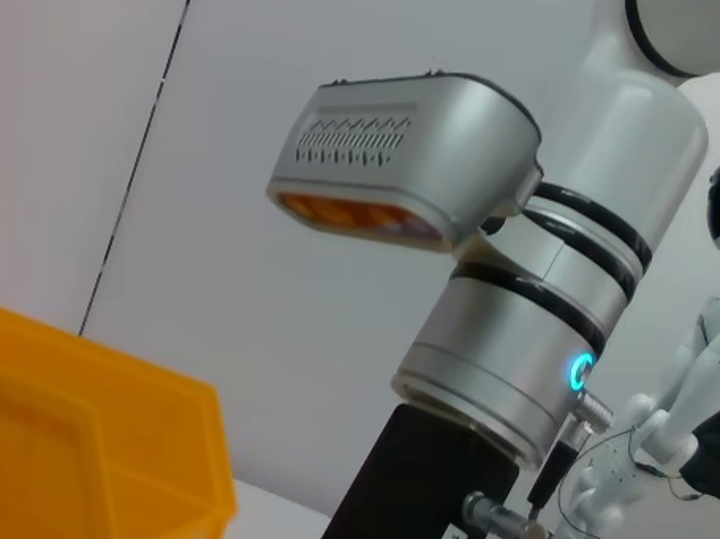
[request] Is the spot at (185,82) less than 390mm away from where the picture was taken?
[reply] No.
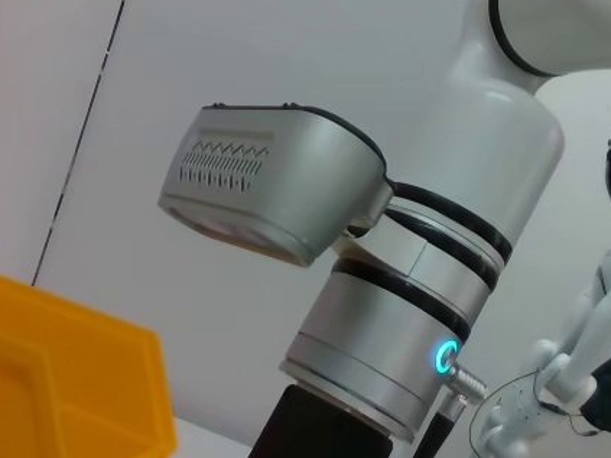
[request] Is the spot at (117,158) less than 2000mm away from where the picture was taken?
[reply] Yes.
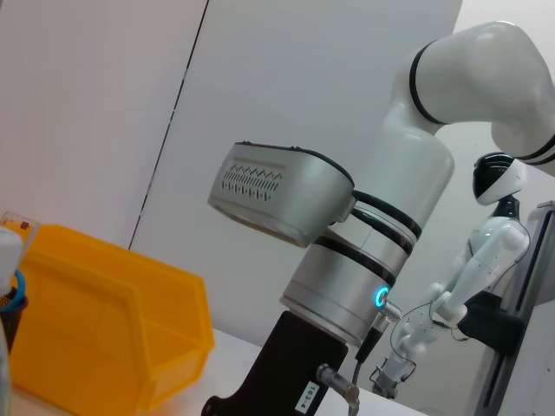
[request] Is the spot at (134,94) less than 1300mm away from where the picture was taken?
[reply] Yes.
